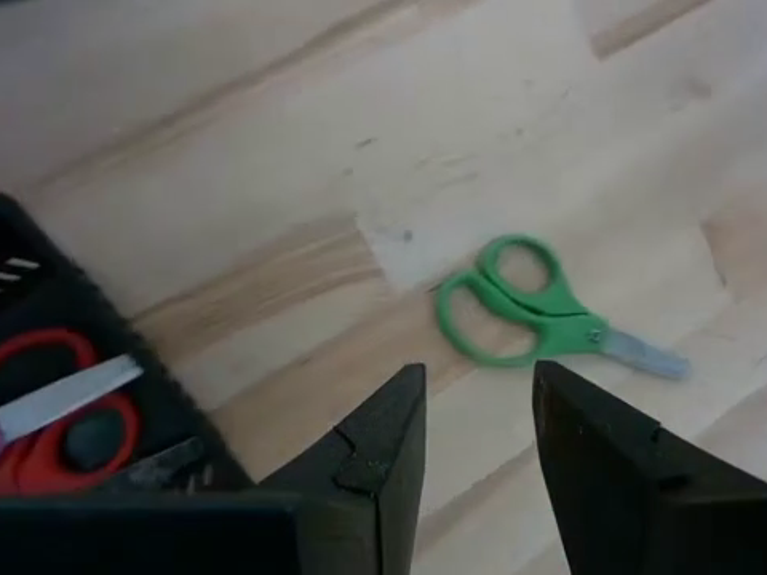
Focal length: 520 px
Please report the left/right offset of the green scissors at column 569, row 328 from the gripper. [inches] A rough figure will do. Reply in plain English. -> Centering the tool tip on the green scissors at column 569, row 328 calls for a sideways translation of 2 inches to the right.
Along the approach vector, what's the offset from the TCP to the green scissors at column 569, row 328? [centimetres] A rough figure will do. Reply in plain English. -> Looking down the gripper's axis, the fingertips are behind the green scissors at column 569, row 328 by 11 centimetres.
